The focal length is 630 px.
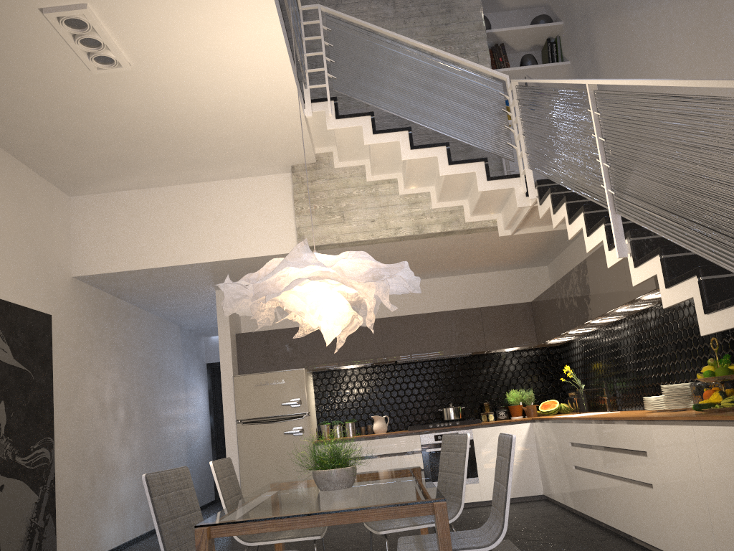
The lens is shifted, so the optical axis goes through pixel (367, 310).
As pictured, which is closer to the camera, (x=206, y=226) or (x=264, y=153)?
(x=264, y=153)

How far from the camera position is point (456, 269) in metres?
7.66

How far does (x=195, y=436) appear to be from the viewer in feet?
31.7

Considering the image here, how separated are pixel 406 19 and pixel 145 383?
515cm

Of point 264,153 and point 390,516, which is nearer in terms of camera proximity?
point 390,516

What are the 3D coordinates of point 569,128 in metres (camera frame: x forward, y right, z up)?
(3.88, 1.24, 1.11)

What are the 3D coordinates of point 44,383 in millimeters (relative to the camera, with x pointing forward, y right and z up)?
(5400, -2747, -621)

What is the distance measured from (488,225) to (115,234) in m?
3.63

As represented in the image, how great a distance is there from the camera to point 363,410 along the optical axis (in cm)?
775

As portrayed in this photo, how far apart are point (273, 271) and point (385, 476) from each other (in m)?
1.48

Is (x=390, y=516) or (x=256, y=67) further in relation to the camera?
(x=256, y=67)

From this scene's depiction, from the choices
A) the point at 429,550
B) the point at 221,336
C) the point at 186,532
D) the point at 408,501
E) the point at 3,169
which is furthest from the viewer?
the point at 221,336

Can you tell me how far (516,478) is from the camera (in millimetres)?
6993

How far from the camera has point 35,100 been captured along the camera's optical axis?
4.55 m

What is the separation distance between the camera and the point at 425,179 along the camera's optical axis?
5853mm

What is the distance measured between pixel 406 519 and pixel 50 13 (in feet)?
11.7

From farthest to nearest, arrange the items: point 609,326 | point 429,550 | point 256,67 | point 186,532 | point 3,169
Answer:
point 609,326
point 3,169
point 256,67
point 186,532
point 429,550

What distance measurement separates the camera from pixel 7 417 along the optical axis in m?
4.82

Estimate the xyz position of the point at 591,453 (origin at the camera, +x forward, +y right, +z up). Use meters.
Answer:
(5.17, 1.83, -1.17)

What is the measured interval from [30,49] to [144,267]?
2.53 m

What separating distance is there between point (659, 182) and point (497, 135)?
255 cm

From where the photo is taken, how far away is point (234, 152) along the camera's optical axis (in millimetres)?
5726

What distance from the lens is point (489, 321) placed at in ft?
24.8
